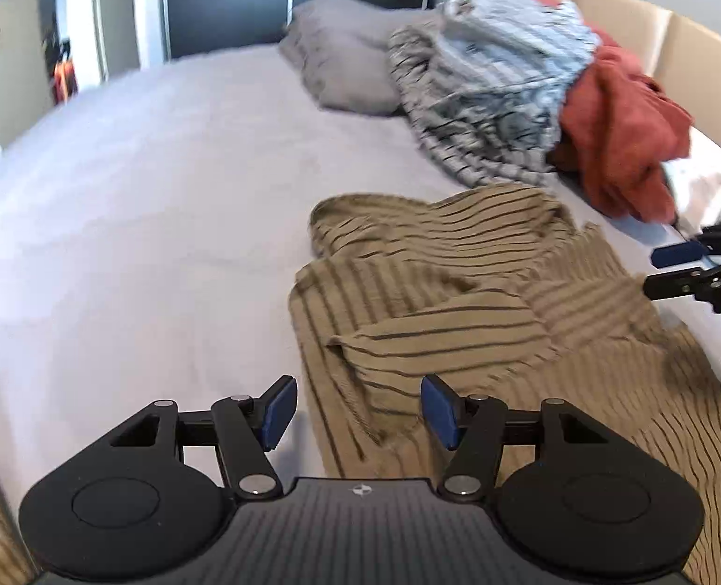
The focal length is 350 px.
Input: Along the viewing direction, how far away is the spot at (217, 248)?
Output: About 27.6 centimetres
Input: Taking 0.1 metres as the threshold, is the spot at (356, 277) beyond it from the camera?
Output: Yes
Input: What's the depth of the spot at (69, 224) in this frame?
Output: About 29.0 centimetres
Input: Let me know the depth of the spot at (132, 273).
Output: About 24.9 centimetres
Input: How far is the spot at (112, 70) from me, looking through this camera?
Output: About 218.6 centimetres
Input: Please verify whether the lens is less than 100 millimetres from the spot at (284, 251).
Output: No
